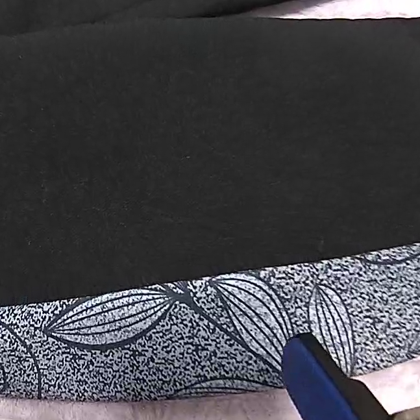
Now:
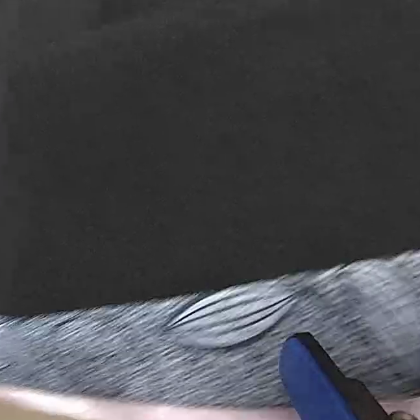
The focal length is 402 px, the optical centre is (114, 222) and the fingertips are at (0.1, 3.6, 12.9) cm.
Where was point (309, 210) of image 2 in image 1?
[188, 224]
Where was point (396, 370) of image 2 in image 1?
[261, 367]
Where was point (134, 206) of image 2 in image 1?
[21, 205]
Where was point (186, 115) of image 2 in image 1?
[80, 124]
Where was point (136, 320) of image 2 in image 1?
[20, 320]
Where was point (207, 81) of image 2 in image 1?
[105, 95]
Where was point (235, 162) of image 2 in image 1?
[123, 174]
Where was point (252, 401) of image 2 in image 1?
[130, 395]
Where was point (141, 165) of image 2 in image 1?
[30, 167]
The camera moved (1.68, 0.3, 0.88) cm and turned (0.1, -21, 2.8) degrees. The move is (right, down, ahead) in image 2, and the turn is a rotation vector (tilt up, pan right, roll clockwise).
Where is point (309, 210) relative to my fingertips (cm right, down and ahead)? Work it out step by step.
Match in image 1: (188, 224)
Lens distortion: too large to triangulate
Depth ≈ 14.3 cm
Right of the camera ≈ 7.6 cm
Down from the camera ≈ -0.5 cm
From the fingertips = (right, down, depth) - fingertips = (7.6, -0.5, 14.3) - (0.1, 3.6, 12.9) = (7.5, -4.1, 1.4) cm
Between the fingers? no
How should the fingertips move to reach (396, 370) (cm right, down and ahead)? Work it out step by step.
Match in image 1: (261, 367)
Lens distortion: too large to triangulate
Depth ≈ 12.3 cm
Right of the camera ≈ 11.3 cm
Down from the camera ≈ 5.9 cm
From the fingertips = (right, down, depth) - fingertips = (11.3, 5.9, 12.3) - (0.1, 3.6, 12.9) = (11.2, 2.3, -0.6) cm
Between the fingers? no
